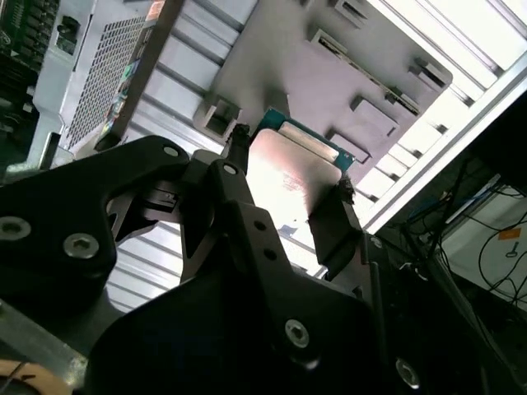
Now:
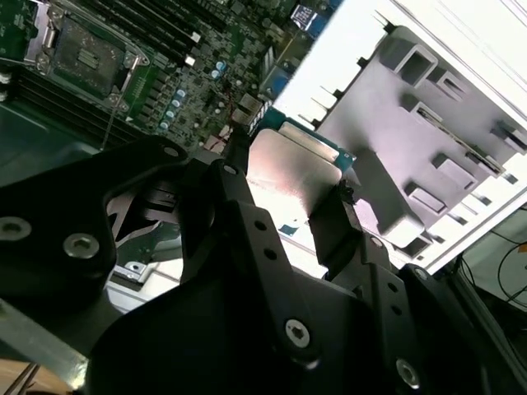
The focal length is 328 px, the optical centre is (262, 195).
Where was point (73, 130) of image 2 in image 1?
out of view
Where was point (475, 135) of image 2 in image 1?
[392, 74]
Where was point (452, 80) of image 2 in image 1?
[351, 3]
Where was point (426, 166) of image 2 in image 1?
[344, 110]
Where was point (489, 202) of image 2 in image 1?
[420, 154]
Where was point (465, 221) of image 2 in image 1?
[397, 177]
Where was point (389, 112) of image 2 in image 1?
[295, 47]
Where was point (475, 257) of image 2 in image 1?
[454, 245]
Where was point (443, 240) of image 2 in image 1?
[377, 199]
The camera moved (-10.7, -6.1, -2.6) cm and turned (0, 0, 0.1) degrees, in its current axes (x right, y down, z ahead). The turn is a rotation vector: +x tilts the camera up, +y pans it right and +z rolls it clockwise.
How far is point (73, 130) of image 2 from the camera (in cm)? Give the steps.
Same point in image 1: out of view, so can't triangulate
Depth ≈ 35.7 cm
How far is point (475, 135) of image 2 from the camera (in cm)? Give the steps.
Same point in image 1: (392, 74)
Lens distortion: small
With the camera's turn undone = (392, 74) rotated by (0, 0, -0.1) degrees = (392, 74)
Shift in x = 392 - 475 = -83 px
Pixels from centre = 392 - 262 = 130 px
Depth = (focal length × move right - pixels from centre × move ahead) / shift = (328 × (-10.7) - 130 × (-2.6)) / (-83) = (-3509.6 - (-338)) / (-83) = -3171.6 / (-83) = 38.2 cm
